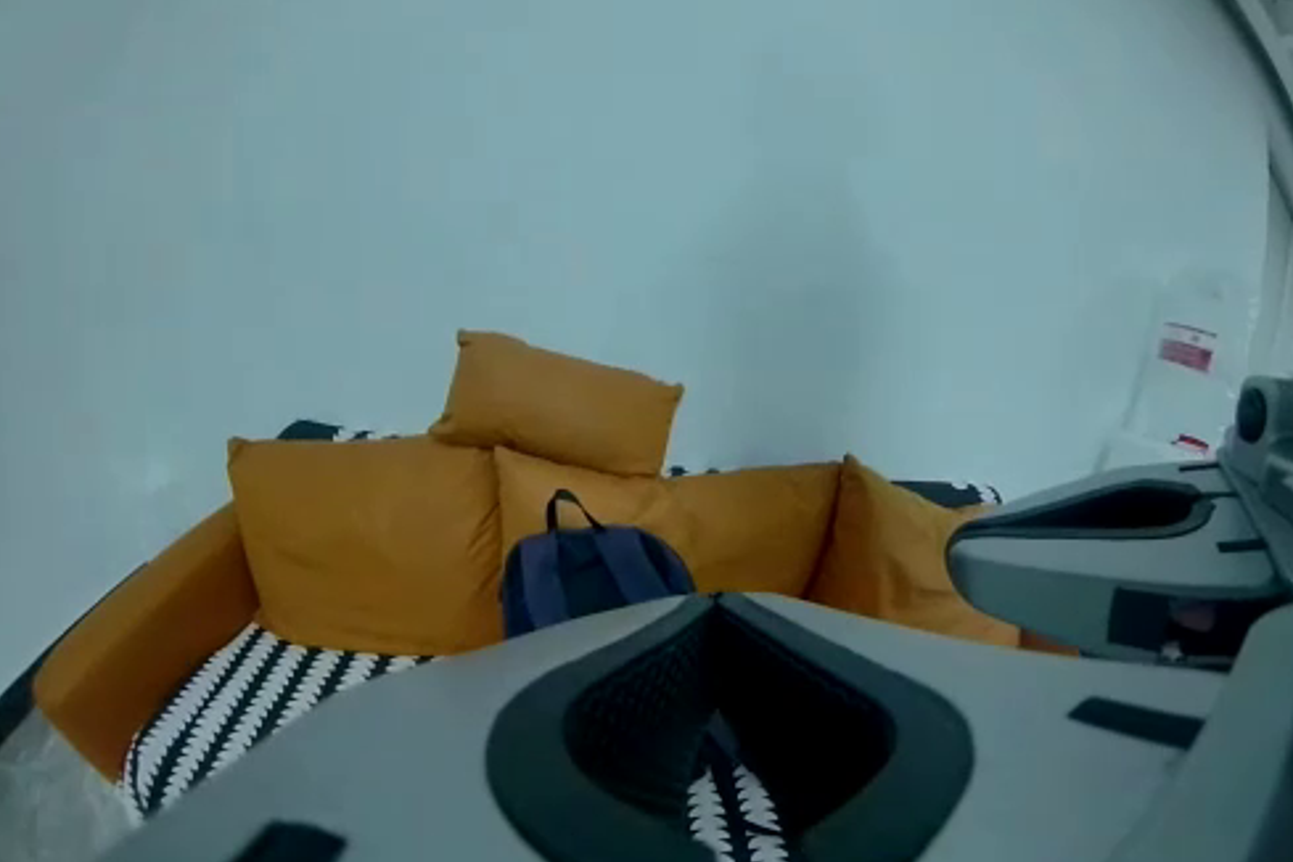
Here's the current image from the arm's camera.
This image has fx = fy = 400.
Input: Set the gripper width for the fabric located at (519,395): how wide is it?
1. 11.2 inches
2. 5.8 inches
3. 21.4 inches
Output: 2.
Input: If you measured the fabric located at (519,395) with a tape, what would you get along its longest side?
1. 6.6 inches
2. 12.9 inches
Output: 2.
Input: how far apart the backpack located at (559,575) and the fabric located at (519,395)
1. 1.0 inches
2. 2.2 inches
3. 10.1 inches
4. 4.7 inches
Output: 3.
